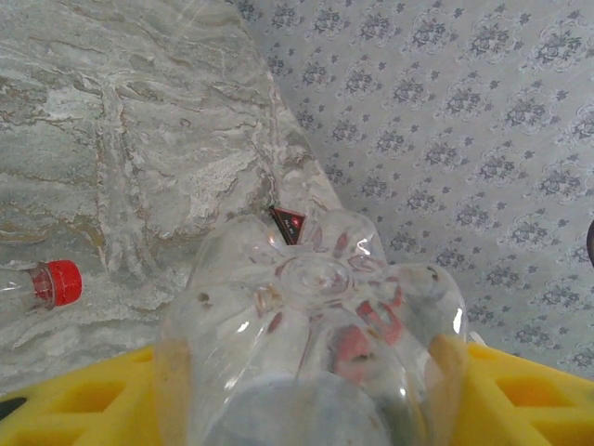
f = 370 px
Prompt: Calculate the distance from the red-capped bottle at (46, 283) to point (380, 124). Measure in mm. Roughly is fine. Spell it out.
Response: five hundred thirty-six millimetres

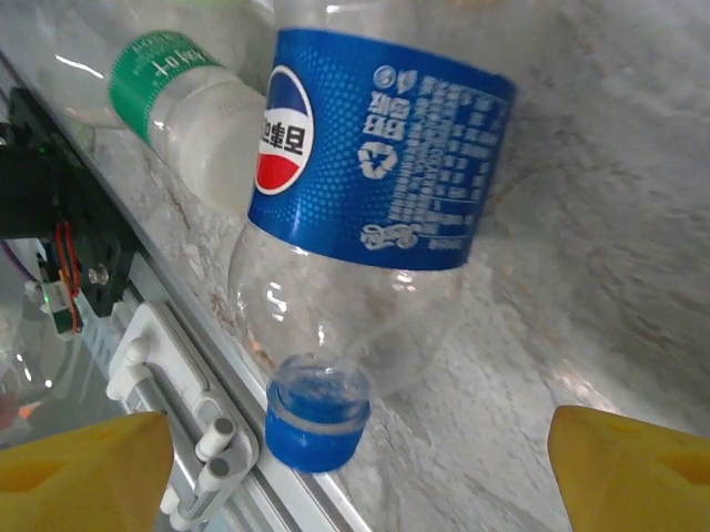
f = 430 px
Prompt: Calculate the distance from point (561, 267) to the green-labelled bottle at (168, 79). Measure in mm. Roughly is fine. Spell it out.
Response: one hundred thirty-one millimetres

